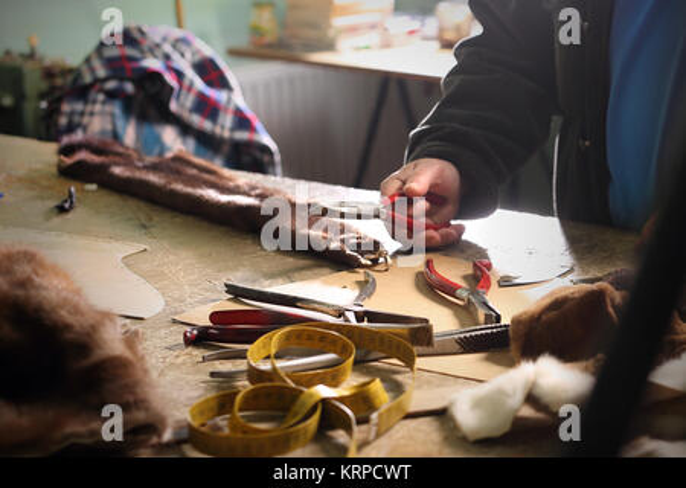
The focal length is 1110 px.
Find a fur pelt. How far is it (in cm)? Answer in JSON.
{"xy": [205, 195], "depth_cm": 134.1}
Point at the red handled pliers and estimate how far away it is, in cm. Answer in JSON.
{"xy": [467, 293], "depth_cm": 106.8}
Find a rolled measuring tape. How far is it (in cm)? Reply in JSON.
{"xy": [304, 395], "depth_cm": 87.2}
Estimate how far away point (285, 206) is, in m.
1.29
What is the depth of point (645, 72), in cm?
128.3
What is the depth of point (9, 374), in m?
0.86
